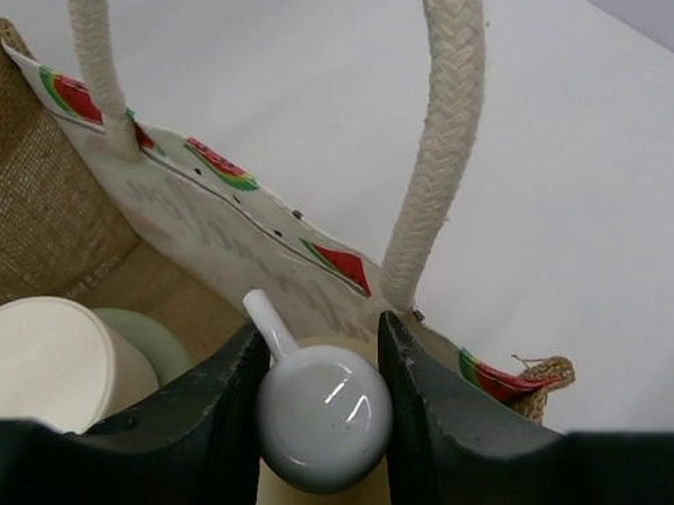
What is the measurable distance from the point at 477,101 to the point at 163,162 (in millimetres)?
132

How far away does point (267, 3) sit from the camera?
0.44m

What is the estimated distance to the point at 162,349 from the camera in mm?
169

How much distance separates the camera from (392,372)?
0.12 metres

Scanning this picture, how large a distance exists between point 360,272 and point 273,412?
57mm

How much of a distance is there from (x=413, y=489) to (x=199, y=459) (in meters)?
0.04

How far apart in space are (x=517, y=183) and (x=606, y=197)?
60mm

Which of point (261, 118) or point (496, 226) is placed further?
point (261, 118)

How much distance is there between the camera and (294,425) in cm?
11.0

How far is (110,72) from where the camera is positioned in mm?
156

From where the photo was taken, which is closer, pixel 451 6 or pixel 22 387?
pixel 451 6

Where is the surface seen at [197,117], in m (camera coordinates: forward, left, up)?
(0.375, 0.098, 0.095)

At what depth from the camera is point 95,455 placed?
0.04 metres

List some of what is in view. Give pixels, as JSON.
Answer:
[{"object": "rope handles", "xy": [447, 99]}]

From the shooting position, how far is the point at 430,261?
1.069 feet

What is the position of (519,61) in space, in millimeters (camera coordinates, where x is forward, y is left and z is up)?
(413, -142, 149)

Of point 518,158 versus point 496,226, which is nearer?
point 496,226

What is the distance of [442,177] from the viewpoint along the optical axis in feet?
0.35
